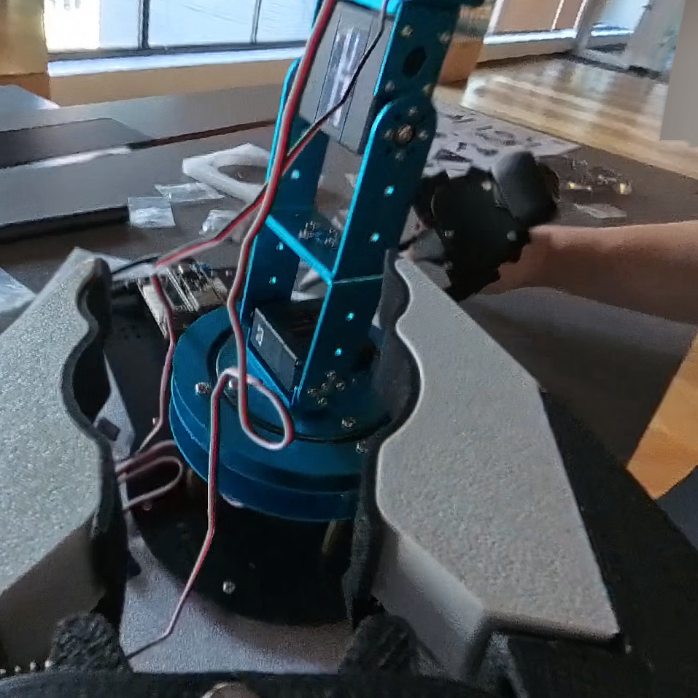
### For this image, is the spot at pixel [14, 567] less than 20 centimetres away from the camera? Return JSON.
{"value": true}

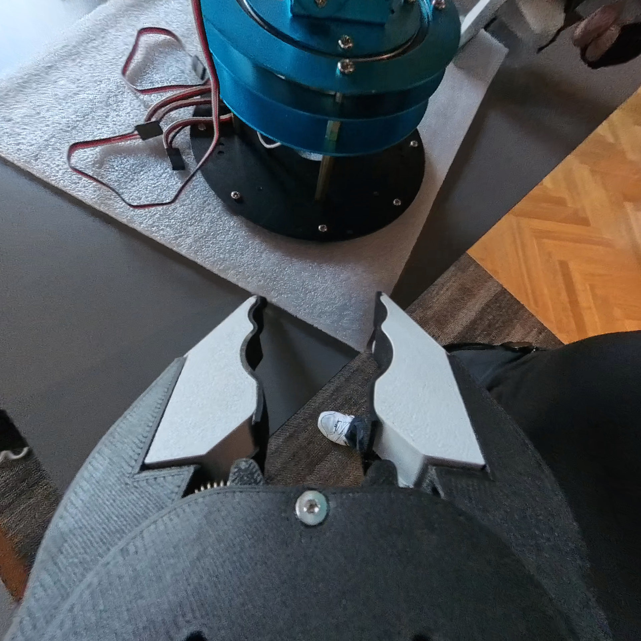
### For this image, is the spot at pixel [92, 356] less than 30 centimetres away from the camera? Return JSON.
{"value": true}

